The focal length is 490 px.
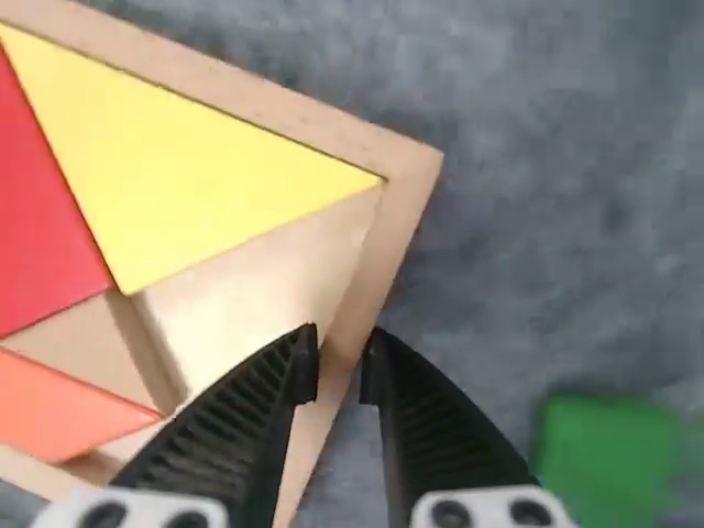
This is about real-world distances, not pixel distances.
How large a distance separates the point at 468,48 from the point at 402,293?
0.066m

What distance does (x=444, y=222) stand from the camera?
0.137 meters

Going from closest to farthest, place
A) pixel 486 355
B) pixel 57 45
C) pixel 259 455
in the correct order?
pixel 259 455, pixel 57 45, pixel 486 355

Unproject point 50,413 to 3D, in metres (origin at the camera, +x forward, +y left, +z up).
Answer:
(0.136, 0.086, -0.041)

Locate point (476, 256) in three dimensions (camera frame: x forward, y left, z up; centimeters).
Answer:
(13.9, -3.2, 0.2)

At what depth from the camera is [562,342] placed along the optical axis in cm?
14.5

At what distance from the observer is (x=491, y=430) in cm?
9.3

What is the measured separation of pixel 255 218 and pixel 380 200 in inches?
1.25

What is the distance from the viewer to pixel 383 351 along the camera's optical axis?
0.390 feet

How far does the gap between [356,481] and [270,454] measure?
0.233 ft

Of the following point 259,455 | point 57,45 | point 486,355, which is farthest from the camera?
point 486,355

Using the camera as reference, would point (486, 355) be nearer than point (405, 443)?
No

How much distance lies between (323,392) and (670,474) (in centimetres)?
10.0

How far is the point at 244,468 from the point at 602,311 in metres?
0.109

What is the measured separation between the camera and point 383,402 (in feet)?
0.354

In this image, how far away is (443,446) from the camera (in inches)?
3.49

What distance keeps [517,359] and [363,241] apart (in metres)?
0.058

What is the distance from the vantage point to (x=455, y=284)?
141 mm

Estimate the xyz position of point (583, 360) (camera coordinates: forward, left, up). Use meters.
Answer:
(0.146, -0.065, -0.028)

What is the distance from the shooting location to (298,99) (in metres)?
0.119

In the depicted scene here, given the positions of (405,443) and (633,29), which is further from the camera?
(633,29)

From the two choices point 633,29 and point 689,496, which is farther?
point 689,496

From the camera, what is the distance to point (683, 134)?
13.2cm
